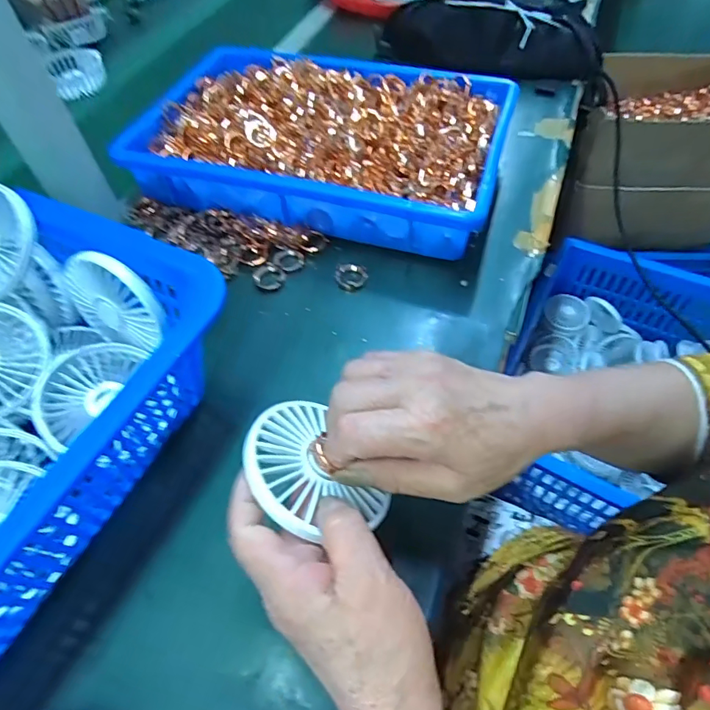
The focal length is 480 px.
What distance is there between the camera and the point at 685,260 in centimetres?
100.8

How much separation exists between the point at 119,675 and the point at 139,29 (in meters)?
0.893

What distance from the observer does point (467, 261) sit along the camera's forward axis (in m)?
0.448

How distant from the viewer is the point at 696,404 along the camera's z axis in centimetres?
30.9

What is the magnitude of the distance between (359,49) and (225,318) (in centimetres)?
50.7

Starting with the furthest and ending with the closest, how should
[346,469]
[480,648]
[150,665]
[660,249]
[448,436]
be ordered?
[660,249] → [480,648] → [150,665] → [346,469] → [448,436]

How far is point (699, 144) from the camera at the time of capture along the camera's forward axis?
2.810ft

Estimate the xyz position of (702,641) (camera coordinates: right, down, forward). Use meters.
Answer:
(0.138, 0.114, 0.191)

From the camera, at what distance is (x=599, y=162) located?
0.945 m

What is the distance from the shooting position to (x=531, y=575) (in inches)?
13.29

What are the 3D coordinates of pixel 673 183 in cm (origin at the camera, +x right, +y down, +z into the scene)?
(60.8, -32.7, 91.7)

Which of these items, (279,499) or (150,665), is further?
(150,665)

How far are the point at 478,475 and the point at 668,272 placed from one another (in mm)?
828

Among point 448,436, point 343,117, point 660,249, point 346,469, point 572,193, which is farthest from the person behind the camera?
point 660,249

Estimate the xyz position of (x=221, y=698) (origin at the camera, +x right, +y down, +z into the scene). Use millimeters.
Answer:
(-76, 195, 273)

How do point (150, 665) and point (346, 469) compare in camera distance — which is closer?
point (346, 469)

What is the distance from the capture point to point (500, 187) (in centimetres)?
51.1

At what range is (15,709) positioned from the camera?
282mm

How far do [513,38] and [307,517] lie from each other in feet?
2.071

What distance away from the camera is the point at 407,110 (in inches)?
19.81

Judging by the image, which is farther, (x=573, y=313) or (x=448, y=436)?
(x=573, y=313)

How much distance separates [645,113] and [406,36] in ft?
2.076

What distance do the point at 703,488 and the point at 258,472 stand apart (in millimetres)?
229
